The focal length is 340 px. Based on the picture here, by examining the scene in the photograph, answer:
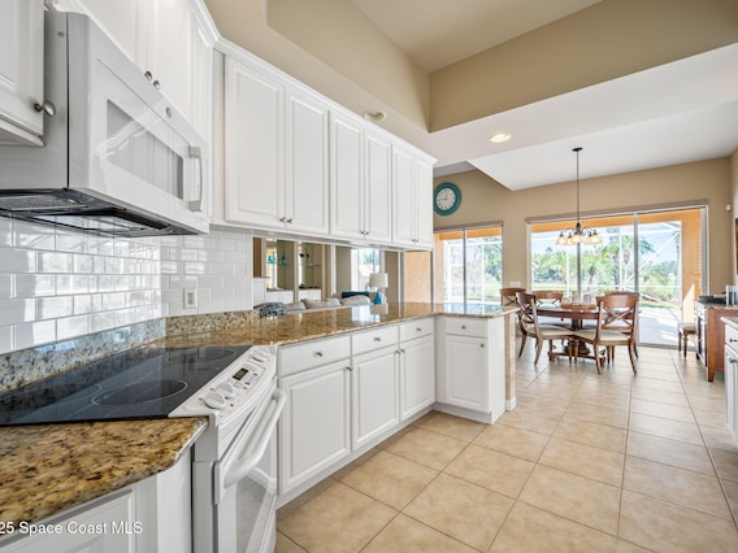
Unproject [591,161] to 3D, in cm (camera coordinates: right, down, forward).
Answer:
(315, -162, 460)

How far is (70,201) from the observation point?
914 mm

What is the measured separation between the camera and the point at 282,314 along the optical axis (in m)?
2.44

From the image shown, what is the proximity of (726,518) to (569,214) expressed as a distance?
486 cm

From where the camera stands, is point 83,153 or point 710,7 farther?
point 710,7

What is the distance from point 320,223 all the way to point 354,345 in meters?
0.86

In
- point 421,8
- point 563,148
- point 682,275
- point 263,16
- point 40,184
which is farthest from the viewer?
point 682,275

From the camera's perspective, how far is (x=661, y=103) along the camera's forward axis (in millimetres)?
2210

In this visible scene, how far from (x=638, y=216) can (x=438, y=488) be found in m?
5.47

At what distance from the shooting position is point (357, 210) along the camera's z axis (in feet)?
8.44

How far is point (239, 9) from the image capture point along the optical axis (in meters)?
1.58

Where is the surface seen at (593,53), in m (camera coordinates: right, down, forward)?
(1.38, -1.36, 2.00)

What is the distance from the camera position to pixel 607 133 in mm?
3665

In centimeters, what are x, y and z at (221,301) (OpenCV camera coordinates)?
(-87, 15, 204)

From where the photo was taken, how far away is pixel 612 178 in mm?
5173

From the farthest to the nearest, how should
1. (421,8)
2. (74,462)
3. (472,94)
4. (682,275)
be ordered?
(682,275), (472,94), (421,8), (74,462)

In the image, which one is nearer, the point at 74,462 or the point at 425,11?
the point at 74,462

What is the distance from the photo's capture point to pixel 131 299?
1.56 m

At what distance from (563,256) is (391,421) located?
4.95 m

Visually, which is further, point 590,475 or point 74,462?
point 590,475

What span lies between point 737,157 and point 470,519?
554 cm

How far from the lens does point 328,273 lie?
15.5 feet

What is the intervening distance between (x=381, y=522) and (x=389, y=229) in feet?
6.68
